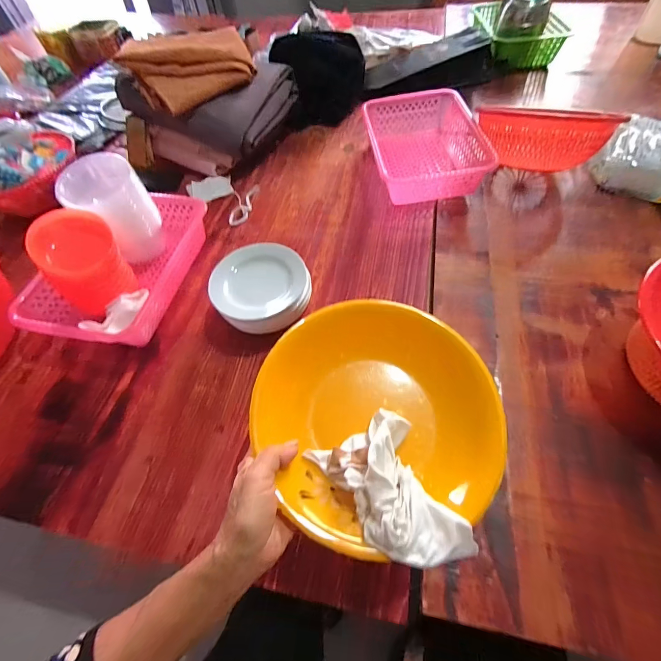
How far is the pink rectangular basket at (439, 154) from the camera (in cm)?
71.9
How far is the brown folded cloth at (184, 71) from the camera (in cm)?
71.0
